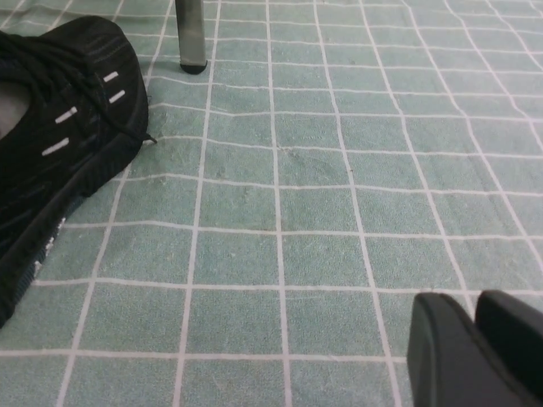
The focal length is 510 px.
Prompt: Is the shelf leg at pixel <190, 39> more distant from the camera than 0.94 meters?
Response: no

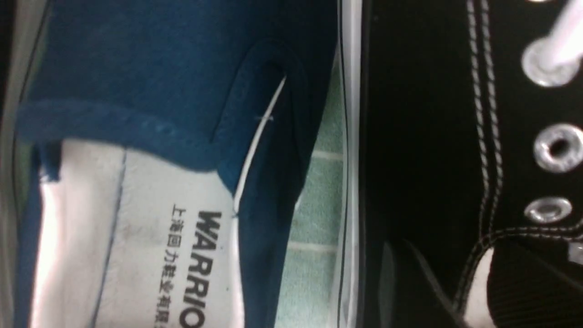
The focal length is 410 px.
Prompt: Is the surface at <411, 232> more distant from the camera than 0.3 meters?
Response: no

